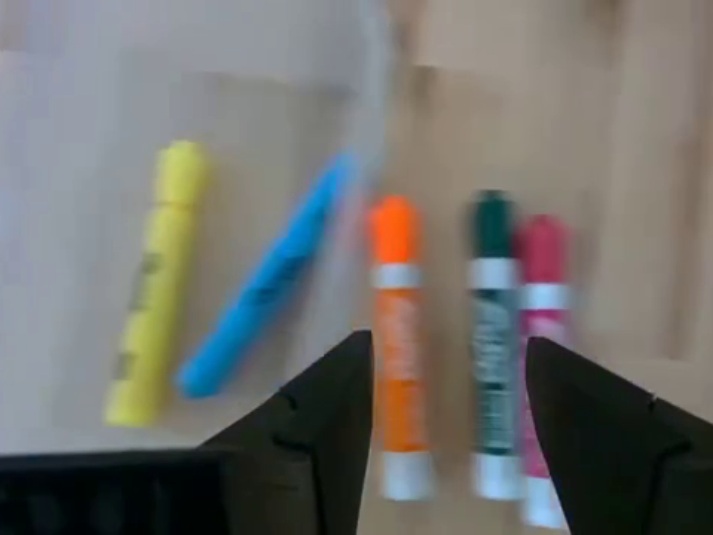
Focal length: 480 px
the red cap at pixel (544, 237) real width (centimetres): 2
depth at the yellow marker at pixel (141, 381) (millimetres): 198
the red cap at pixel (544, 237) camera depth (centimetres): 19
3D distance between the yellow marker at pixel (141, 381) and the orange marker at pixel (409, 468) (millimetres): 116
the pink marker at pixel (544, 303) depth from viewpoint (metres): 0.19
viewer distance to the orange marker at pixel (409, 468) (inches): 7
